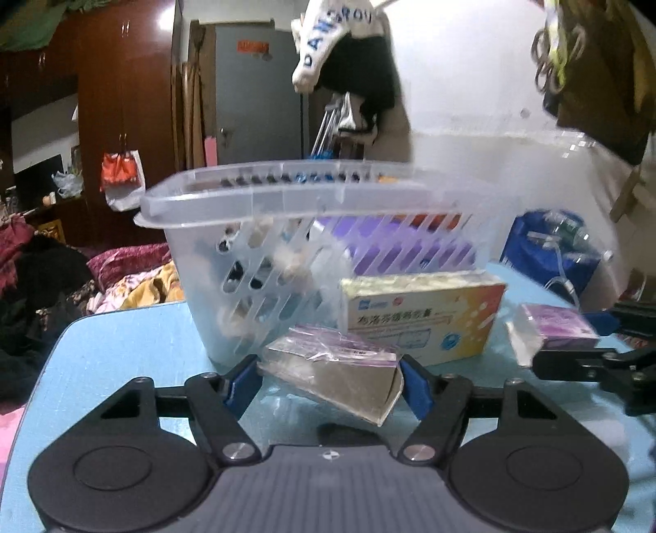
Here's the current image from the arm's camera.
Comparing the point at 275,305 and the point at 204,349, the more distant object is the point at 204,349.
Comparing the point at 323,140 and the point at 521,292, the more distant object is the point at 323,140.
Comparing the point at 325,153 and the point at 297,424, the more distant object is the point at 325,153.
